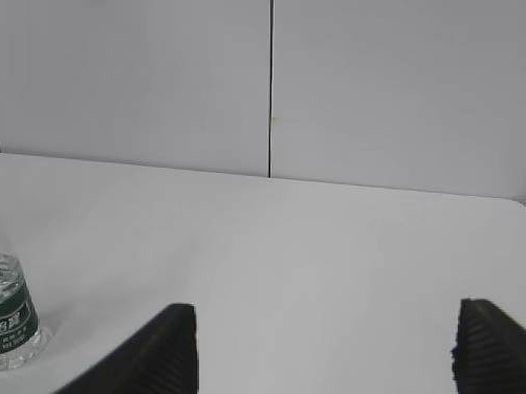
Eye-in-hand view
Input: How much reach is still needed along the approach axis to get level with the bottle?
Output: 26.7 cm
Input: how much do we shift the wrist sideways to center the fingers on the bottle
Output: Left: 25.3 cm
